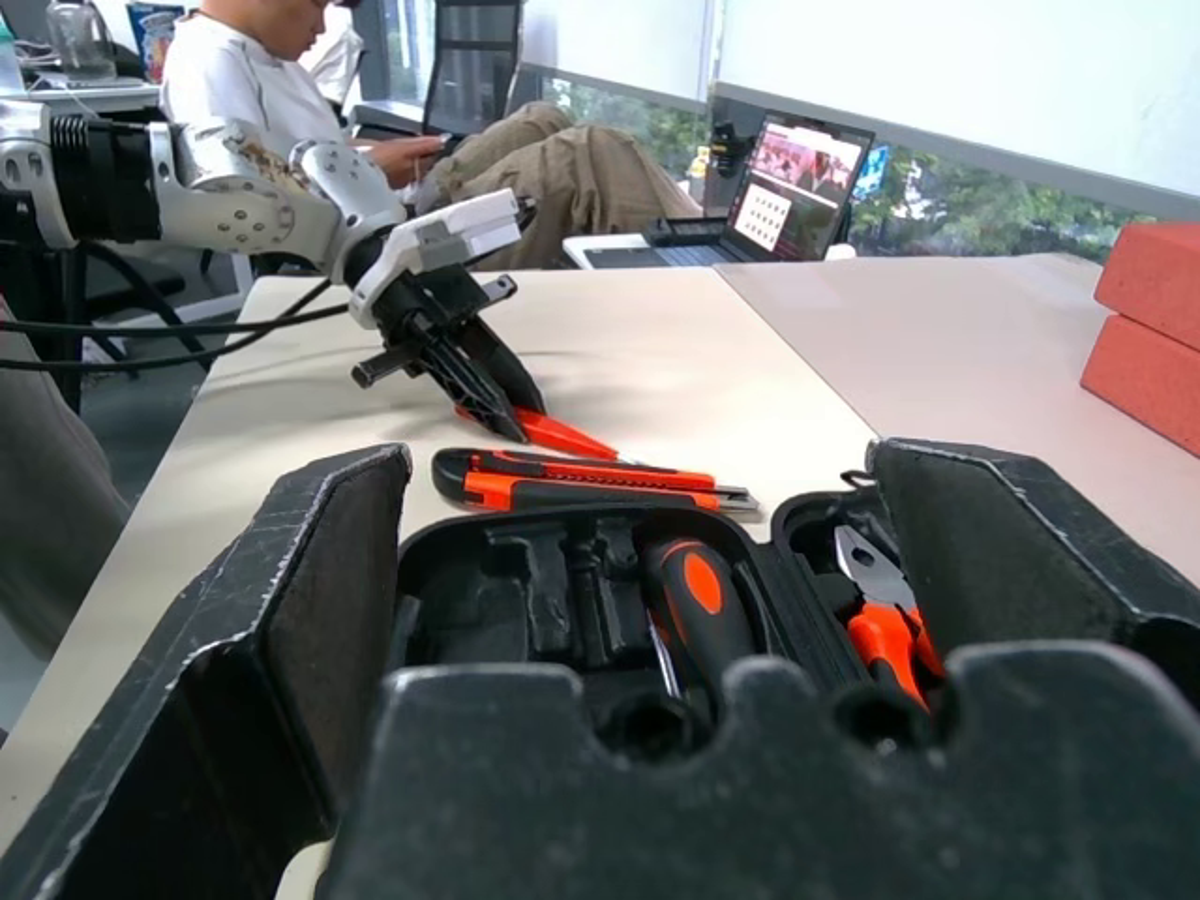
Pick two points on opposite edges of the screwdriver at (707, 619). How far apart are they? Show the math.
Physical span ≈ 2.7 cm
Edge pixels: (671, 632), (742, 608)
Span in the image = sqrt((742 - 671)^2 + (632 - 608)^2) = 75 px
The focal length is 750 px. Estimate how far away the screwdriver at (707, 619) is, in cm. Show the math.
Distance from the camera = focal length * physical span / span in the image = 750 * 2.7 / 75 = 27.0 cm
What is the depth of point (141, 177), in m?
0.344
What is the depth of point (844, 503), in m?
0.320
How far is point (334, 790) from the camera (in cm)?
6.6
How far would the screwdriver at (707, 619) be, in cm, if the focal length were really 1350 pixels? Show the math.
Distance from the camera = focal length * physical span / span in the image = 1350 * 2.7 / 75 = 48.6 cm
